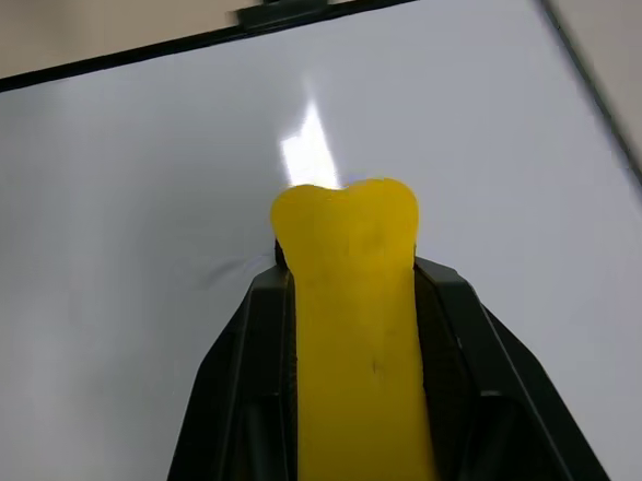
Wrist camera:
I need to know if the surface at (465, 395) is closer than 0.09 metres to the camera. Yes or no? yes
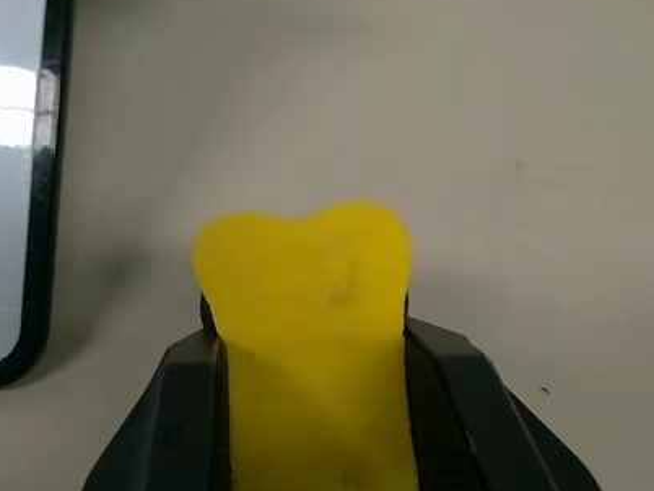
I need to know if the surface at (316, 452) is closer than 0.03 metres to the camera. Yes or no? no
